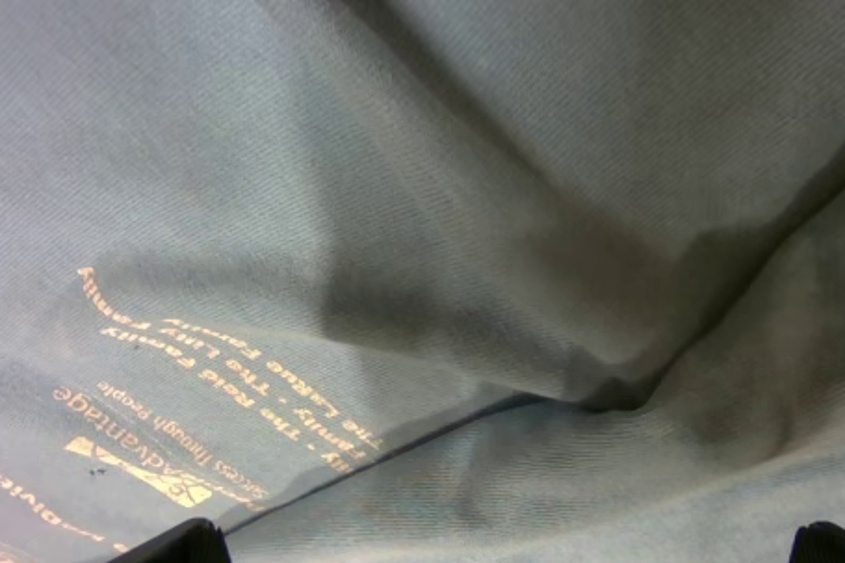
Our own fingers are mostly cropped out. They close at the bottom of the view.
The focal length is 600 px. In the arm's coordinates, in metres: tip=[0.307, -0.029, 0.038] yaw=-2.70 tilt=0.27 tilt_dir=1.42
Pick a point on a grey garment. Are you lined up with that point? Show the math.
Grey garment: at (663, 251)
Where the gripper would land: (535, 388)
Offset right in the image ≈ 0.022 m
Offset up in the image ≈ 0.030 m
Image right, in the arm's axes = (cos(yaw), sin(yaw)) = (cos(-2.70), sin(-2.70)) = (-0.904, -0.427)
Image up, in the arm's axes = (-sin(yaw), cos(yaw)) = (0.427, -0.904)
Move = offset right * image right + offset up * image up = 0.022 * (-0.904, -0.427) + 0.030 * (0.427, -0.904) = (-0.007, -0.037) m
Target = tip + move = (0.307, -0.029) + (-0.007, -0.037) = (0.300, -0.066) m
Length of the move = sqrt((-0.007)^2 + (-0.037)^2) = 0.038 m
Lined up (within 0.02 m)? 0.038 >= 0.02, so no
